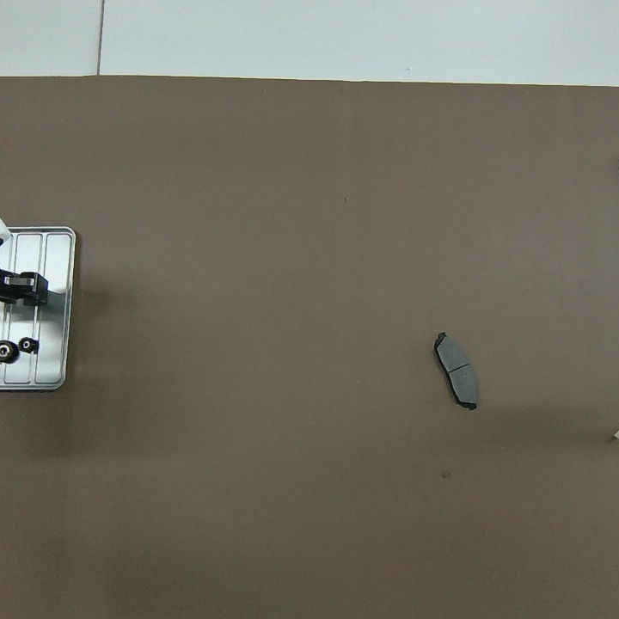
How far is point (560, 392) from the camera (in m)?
0.862
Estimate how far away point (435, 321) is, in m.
0.885
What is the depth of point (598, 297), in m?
0.887
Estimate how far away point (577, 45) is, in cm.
94.6
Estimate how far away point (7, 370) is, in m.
0.855
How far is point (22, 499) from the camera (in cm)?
82.7
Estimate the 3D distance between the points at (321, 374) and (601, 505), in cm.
44.4
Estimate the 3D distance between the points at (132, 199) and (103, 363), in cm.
25.1
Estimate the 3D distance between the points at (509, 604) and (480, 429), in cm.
24.4
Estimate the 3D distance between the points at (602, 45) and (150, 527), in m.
1.010
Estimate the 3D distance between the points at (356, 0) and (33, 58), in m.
0.523
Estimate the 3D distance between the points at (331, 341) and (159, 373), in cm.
25.6
